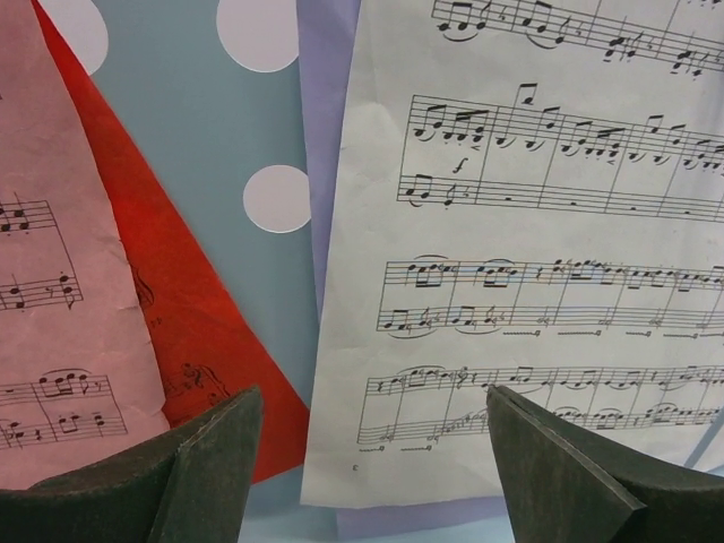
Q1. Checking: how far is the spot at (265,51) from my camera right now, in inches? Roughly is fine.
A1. Roughly 5 inches

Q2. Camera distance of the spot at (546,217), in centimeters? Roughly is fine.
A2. Roughly 15 centimeters

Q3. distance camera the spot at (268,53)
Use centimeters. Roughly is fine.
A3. Roughly 12 centimeters

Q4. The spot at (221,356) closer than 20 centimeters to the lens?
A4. Yes

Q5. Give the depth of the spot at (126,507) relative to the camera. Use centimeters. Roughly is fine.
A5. Roughly 7 centimeters

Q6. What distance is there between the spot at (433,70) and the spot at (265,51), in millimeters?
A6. Roughly 41 millimeters

